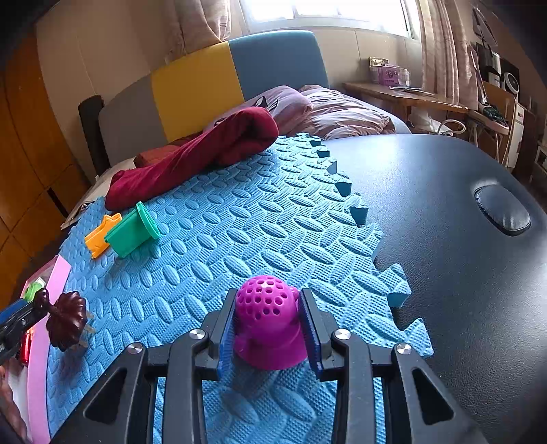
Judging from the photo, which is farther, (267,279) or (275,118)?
(275,118)

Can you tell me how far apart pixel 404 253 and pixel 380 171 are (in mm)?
138

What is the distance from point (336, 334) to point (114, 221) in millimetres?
284

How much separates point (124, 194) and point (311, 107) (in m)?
0.446

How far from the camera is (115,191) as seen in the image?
0.899 ft

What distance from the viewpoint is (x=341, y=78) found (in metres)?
0.889

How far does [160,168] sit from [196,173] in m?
0.063

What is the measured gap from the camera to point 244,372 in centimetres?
10.6

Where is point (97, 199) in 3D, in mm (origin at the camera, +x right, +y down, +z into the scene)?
(-442, -100, 403)

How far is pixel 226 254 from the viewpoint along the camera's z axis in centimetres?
17.6

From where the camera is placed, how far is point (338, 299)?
128 mm

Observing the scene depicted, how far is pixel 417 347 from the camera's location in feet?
0.297

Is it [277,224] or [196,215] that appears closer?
[277,224]

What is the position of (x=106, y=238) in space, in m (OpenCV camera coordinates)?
(-0.177, 0.000, 0.180)

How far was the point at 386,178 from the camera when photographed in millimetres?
218

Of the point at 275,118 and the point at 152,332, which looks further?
the point at 275,118

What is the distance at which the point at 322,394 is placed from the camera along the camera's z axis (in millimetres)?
89
